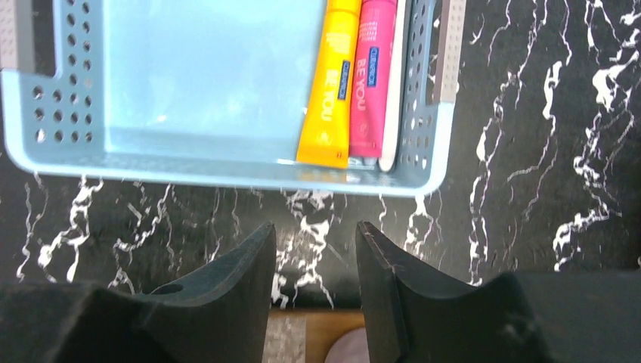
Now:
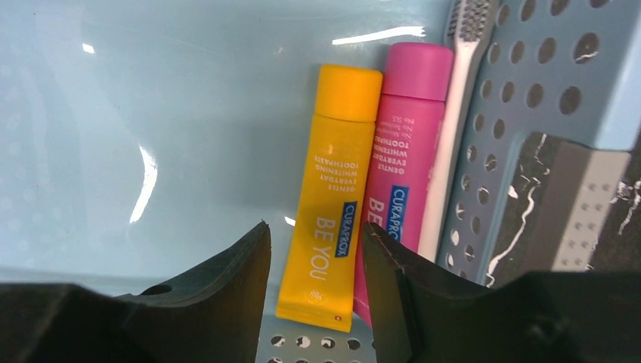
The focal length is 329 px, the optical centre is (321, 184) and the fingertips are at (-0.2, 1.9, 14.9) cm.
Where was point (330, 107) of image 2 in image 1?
[335, 2]
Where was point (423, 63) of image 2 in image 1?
out of view
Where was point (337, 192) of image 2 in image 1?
[339, 53]
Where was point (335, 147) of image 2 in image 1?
[338, 27]
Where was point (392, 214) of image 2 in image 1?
[371, 64]
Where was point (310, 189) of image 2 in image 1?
[323, 53]
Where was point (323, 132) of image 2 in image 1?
[332, 17]
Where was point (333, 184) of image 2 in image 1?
[337, 49]
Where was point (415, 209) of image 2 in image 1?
[383, 63]
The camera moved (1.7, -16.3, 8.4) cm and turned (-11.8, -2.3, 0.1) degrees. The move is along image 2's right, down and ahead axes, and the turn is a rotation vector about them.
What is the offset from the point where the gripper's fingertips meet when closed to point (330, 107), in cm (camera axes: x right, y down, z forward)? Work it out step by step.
In image 1: (335, 2)
Lens distortion: small
Corrected for the turn = (335, 2) rotated by (11.8, 2.3, -0.1) degrees = (351, -100)
Disparity in y = -100 - 107 = -207 px
Pixels from centre = -100 - 184 = -284 px
Depth = (focal length * move down - pixels from centre * move ahead) / disparity = (329 * (-16.3) - (-284) * 8.4) / (-207) = (-5362.7 - (-2385.6)) / (-207) = -2977.1 / (-207) = 14.4 cm
Right of the camera = (x - centre x) * depth / focal length = (330 - 321) * 14.4 / 329 = 0.4 cm
Down from the camera = (y - centre y) * depth / focal length = (107 - 184) * 14.4 / 329 = -3.4 cm
From the fingertips = (right, down, depth) - fingertips = (0.4, -3.4, 14.4) - (-0.2, 1.9, 14.9) = (0.6, -5.3, -0.5) cm
Between the fingers? no
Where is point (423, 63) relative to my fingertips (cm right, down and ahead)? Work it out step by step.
In image 1: out of view, so can't triangulate
Estimated depth ≈ 13.4 cm
Right of the camera = (x - centre x) * depth / focal length = (423 - 321) * 13.4 / 329 = 4.2 cm
Down from the camera = (y - centre y) * depth / focal length = (63 - 184) * 13.4 / 329 = -4.9 cm
From the fingertips = (right, down, depth) - fingertips = (4.2, -4.9, 13.4) - (-0.2, 1.9, 14.9) = (4.4, -6.8, -1.5) cm
Between the fingers? no
